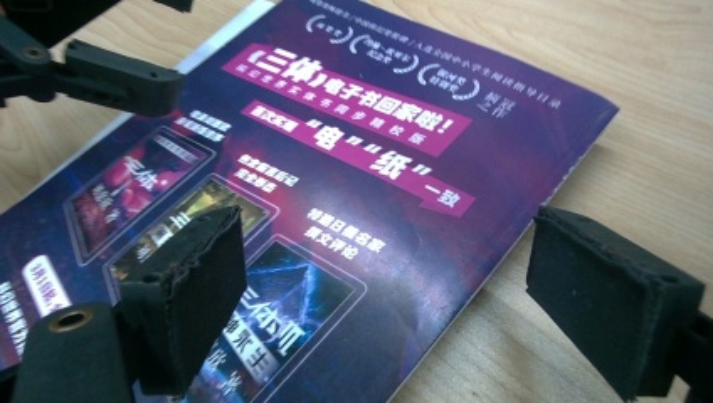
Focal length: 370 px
### The point at (157, 41) from the point at (68, 29), distance, in m?
0.127 m

### Order the point at (549, 264) and the point at (68, 29) by distance to the camera: which is closest?
the point at (549, 264)

### Which one is closer to the lens, the point at (180, 210) or the point at (296, 29), in this image?
the point at (180, 210)

### distance from the point at (296, 29) to the cover near (353, 151), in m?
0.094 m

### At what distance from the camera does the point at (133, 318) appear, in m?
0.061 m

### How far off is the point at (133, 318) from the point at (549, 264), in m?
0.088 m

### Checking: how far is the cover near (353, 151) from my camera right now, in m?
0.149 m

